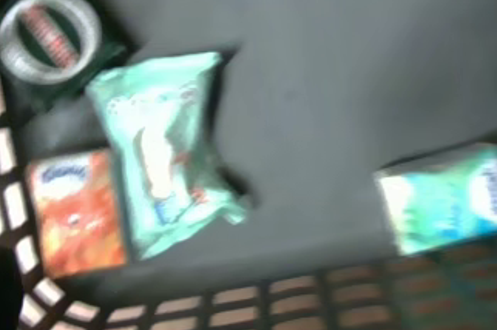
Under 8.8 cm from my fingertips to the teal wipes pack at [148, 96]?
No.
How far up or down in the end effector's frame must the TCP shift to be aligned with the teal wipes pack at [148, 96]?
Down 6.0 cm.
